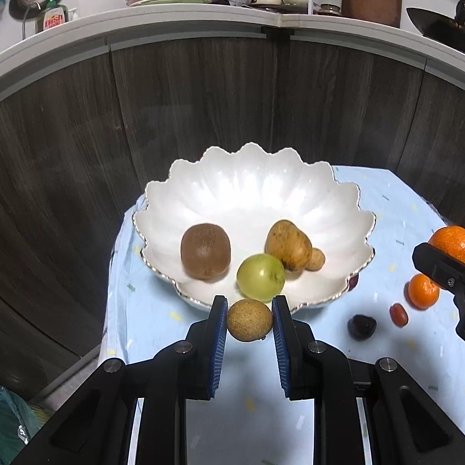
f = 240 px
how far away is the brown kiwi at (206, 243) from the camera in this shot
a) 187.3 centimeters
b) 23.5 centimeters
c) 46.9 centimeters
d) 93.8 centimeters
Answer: b
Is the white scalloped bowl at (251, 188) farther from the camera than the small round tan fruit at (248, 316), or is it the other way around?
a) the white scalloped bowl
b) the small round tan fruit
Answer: a
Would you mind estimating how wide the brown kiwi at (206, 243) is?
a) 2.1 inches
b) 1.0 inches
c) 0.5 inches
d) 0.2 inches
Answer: a
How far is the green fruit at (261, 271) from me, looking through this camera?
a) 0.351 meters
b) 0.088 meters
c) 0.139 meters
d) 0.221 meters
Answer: d
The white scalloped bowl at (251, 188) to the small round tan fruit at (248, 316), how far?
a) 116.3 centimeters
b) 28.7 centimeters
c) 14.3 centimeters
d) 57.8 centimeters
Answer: b
